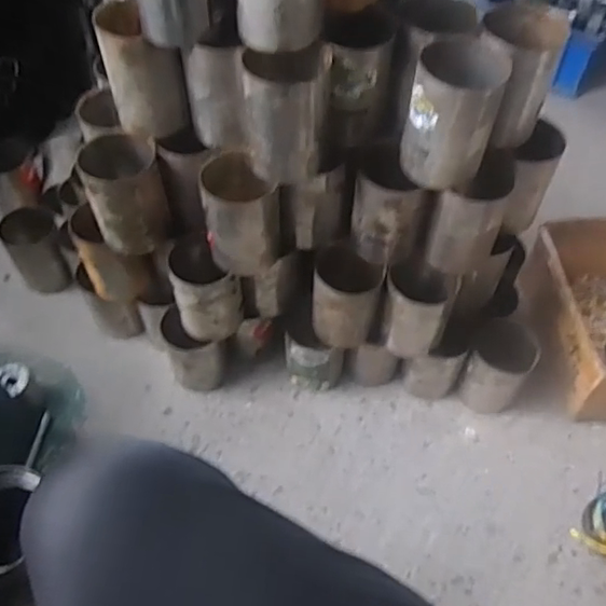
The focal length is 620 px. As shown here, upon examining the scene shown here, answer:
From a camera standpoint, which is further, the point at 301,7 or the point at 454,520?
the point at 454,520

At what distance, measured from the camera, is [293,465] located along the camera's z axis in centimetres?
91.2

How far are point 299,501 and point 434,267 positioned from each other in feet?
1.271

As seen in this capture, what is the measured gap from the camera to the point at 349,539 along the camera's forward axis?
845mm

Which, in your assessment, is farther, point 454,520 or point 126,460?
point 454,520

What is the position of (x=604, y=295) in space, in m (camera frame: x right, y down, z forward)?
(0.518, -0.012, 1.062)

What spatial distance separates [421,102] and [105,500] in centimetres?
47.9

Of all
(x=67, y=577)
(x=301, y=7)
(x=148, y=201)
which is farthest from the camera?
(x=148, y=201)

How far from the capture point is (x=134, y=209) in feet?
2.421

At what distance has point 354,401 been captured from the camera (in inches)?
37.90

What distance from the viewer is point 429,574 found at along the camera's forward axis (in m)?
0.829

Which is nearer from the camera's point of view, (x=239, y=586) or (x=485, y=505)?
(x=239, y=586)

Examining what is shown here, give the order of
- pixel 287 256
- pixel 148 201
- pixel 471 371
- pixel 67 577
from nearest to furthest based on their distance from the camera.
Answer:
pixel 67 577 < pixel 148 201 < pixel 287 256 < pixel 471 371

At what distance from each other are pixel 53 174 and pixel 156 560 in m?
0.937

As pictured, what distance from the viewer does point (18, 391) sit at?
2.890 ft

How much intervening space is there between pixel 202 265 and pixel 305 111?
24.9 cm

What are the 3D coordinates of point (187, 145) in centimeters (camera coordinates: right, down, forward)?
(-14.3, -19.5, 76.0)

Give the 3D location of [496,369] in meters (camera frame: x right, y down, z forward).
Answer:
(0.273, 0.094, 0.871)

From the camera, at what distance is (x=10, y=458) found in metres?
0.845

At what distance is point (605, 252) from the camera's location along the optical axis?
1.083 metres

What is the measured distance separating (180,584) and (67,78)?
1.233 meters

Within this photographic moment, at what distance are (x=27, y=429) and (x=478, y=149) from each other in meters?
0.714

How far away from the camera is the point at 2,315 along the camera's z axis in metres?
1.069
